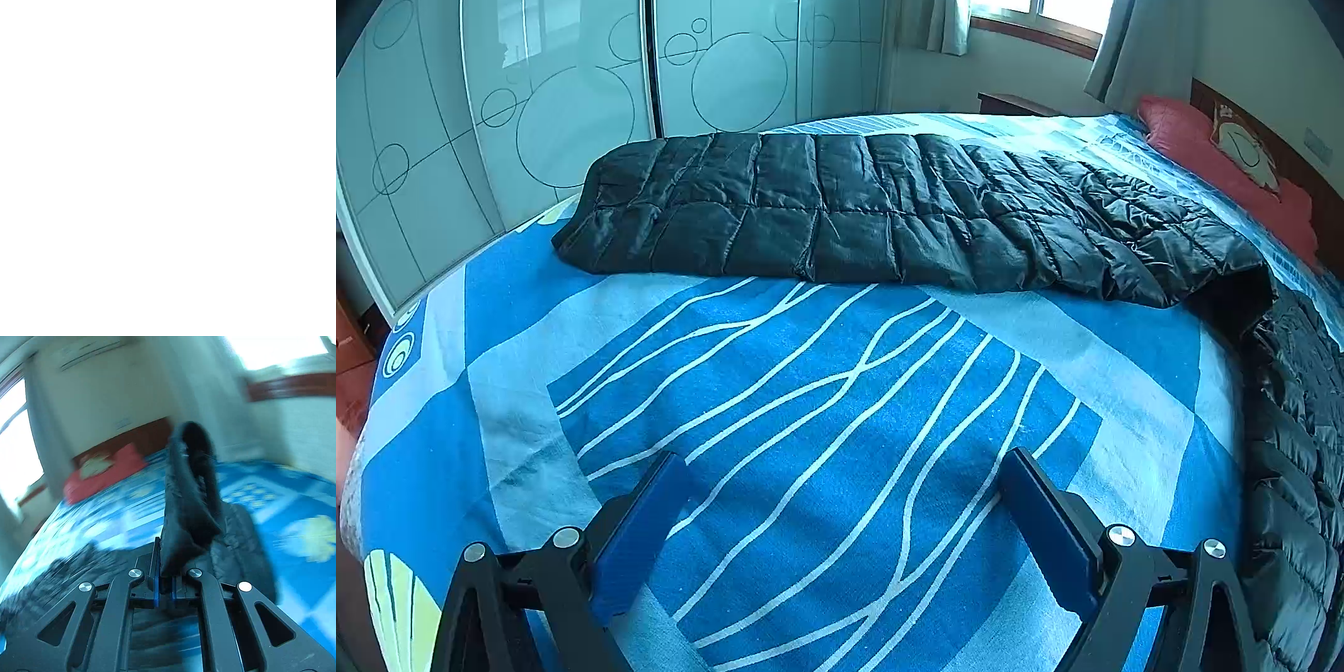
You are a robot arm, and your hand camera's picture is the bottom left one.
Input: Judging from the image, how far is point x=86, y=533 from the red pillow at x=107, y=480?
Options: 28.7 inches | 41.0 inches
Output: 28.7 inches
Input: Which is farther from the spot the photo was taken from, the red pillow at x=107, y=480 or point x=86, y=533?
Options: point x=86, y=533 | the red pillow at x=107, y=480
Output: the red pillow at x=107, y=480
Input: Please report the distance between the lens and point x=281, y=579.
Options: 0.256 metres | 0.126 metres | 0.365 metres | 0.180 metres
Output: 0.180 metres
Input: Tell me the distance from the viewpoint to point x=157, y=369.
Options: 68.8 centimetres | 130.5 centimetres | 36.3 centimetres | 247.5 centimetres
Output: 130.5 centimetres
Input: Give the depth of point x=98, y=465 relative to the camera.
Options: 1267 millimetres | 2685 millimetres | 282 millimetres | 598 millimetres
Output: 1267 millimetres
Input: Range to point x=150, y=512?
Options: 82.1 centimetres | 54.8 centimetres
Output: 54.8 centimetres
